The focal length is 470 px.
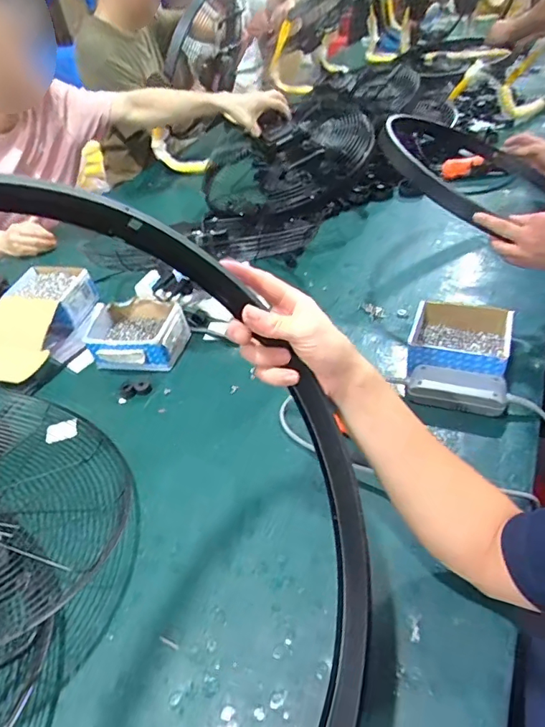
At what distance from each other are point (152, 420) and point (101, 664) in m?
0.322

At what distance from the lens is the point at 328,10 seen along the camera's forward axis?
1.799 meters

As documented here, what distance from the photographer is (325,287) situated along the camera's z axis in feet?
2.970

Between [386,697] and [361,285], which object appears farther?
[361,285]

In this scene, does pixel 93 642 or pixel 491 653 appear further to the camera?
pixel 93 642

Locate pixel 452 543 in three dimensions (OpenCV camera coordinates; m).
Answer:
(0.163, 0.163, 0.427)

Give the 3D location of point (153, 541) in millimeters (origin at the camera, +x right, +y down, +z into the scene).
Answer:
(-146, 218, 577)

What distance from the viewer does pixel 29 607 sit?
50.8 centimetres

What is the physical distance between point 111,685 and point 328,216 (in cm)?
103.6

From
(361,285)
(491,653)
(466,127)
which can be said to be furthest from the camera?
(466,127)

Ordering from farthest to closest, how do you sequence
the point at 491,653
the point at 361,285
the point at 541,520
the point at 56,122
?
the point at 56,122
the point at 361,285
the point at 491,653
the point at 541,520

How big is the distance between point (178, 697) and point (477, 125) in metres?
1.408

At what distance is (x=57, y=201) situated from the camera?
0.319 m

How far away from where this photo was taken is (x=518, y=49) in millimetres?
1415

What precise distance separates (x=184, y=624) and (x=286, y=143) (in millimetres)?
962

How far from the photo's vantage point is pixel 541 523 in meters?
0.389

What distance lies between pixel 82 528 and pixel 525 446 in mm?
566

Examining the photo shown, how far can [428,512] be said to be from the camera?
1.414 feet

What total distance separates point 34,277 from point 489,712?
38.70 inches

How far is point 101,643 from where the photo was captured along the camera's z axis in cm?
49.7

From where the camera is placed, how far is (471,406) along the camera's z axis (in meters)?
0.632

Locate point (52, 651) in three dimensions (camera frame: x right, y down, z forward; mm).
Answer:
(-230, 301, 492)

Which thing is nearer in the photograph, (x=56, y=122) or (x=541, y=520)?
(x=541, y=520)
